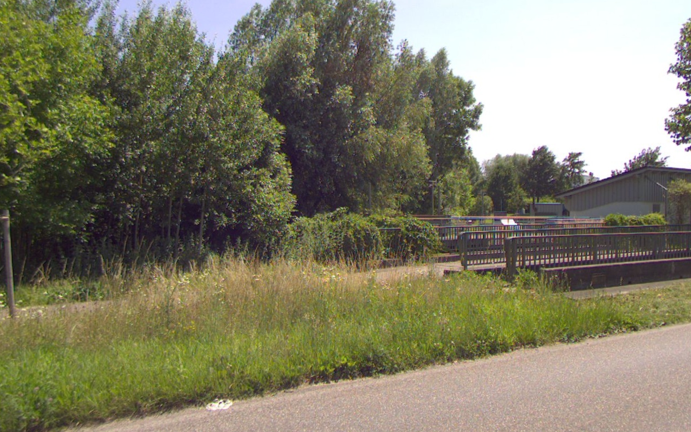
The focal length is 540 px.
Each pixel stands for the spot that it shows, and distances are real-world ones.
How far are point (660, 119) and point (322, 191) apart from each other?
56.4 feet

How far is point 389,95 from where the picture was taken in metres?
31.3

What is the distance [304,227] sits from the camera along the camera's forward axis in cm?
2112

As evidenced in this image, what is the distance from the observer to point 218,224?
1935 cm

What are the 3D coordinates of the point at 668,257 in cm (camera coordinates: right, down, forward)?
(696, 85, 1218)

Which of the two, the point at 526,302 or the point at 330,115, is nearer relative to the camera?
the point at 526,302

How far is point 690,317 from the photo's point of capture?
8.00 m

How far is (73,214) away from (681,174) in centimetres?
3524

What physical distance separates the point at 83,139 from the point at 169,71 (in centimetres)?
325

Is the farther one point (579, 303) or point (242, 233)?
point (242, 233)

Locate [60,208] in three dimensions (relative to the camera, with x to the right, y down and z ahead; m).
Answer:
(-7.52, -0.19, 13.78)

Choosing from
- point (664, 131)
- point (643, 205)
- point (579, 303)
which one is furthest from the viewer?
point (643, 205)

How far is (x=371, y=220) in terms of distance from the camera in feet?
61.5

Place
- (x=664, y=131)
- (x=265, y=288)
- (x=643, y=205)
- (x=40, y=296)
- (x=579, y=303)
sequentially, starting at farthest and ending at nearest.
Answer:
(x=643, y=205) → (x=664, y=131) → (x=40, y=296) → (x=265, y=288) → (x=579, y=303)

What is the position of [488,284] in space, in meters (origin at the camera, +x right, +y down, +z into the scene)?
(2.15, 1.00, 8.40)

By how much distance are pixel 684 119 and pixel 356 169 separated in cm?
1656

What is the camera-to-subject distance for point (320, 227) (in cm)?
1825

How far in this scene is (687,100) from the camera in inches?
1029

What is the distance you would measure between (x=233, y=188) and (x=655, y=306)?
1253 centimetres

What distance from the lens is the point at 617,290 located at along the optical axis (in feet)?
32.1

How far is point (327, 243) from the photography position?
18.2m

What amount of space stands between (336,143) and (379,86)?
16.6 feet

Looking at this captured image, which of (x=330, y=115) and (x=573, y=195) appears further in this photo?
(x=573, y=195)
